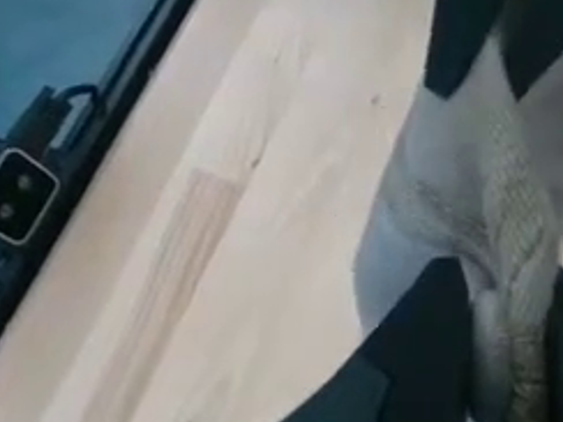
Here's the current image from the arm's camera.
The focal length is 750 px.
extra depth of the spot at (243,323) over the hat at (513,303)	0.31 m
true distance the hat at (513,303) to the spot at (497,79)	0.03 m
the spot at (474,26) distance from viewpoint	0.09 m
lens-to-spot at (391,95) distance	0.42 m
